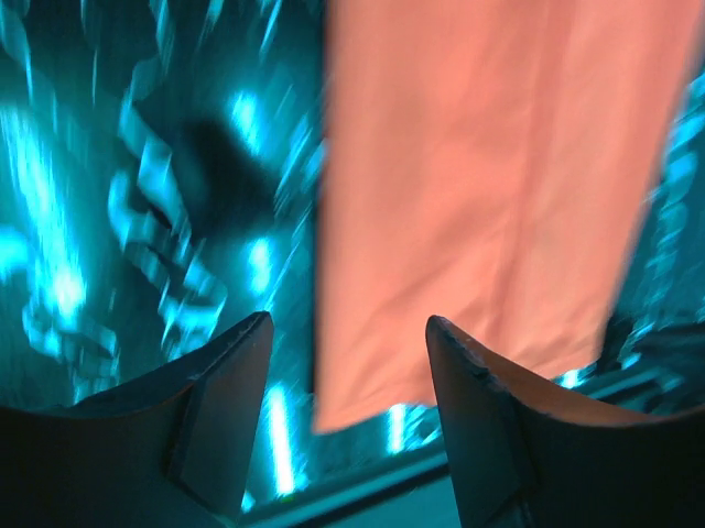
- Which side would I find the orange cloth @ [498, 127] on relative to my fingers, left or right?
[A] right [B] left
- [A]
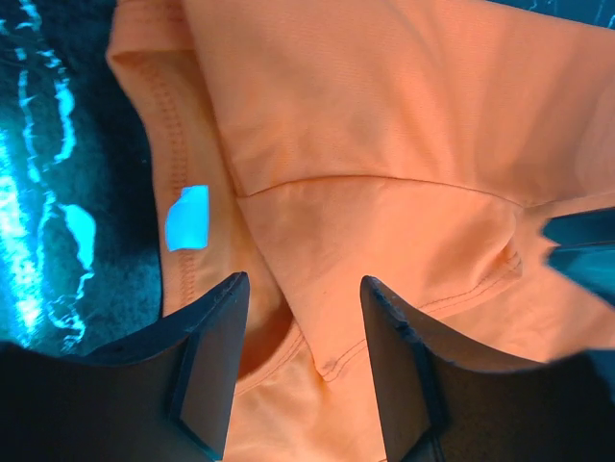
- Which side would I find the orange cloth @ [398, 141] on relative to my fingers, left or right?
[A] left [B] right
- [B]
